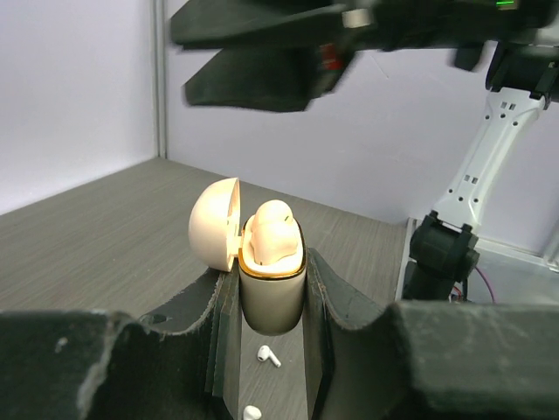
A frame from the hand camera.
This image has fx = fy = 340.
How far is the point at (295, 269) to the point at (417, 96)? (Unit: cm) 71.2 centimetres.
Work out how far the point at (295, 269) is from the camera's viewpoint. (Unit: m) 0.105 metres.
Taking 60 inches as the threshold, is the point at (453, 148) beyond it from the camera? No.
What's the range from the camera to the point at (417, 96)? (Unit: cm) 70.7 centimetres.
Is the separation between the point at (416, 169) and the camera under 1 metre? Yes.
